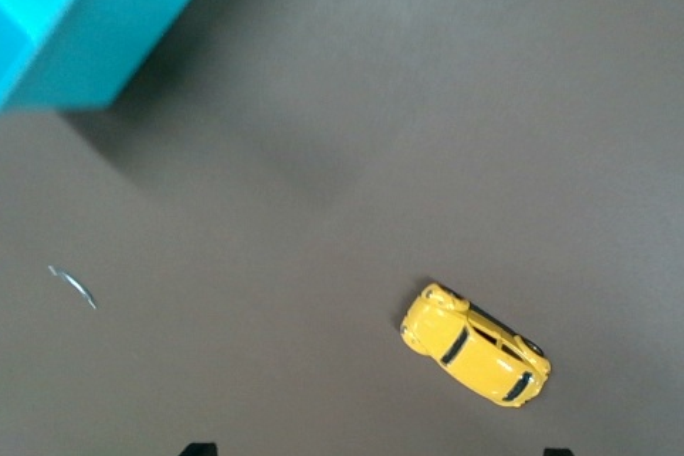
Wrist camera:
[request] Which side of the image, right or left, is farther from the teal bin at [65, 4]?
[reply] right
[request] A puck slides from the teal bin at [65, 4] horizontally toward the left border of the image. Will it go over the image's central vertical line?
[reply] no
